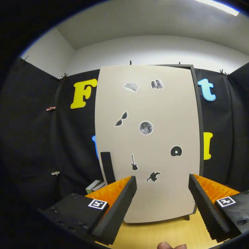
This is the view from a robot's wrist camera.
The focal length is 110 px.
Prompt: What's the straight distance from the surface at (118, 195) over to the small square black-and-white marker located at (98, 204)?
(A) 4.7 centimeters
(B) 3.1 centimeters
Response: (B) 3.1 centimeters

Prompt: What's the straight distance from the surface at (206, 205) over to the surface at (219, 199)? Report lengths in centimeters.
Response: 1.3 centimeters

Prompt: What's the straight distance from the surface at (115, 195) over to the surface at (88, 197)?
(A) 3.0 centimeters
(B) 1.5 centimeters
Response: (A) 3.0 centimeters

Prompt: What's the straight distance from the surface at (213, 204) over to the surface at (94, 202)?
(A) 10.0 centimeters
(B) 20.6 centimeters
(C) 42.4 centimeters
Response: (A) 10.0 centimeters

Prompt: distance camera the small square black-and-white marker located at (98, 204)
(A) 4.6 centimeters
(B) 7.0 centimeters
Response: (B) 7.0 centimeters

